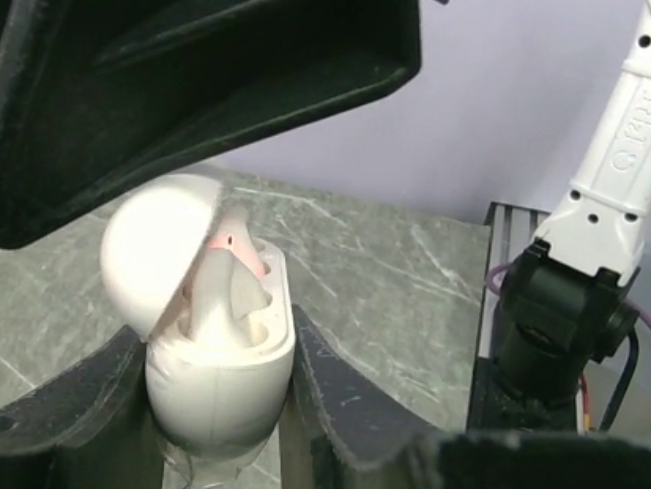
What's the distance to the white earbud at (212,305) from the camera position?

10.2 centimetres

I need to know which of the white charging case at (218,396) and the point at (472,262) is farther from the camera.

The point at (472,262)

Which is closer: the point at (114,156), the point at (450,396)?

The point at (114,156)

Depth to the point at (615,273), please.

43.0 centimetres

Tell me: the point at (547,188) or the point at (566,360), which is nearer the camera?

The point at (566,360)

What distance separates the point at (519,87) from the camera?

69.9 centimetres

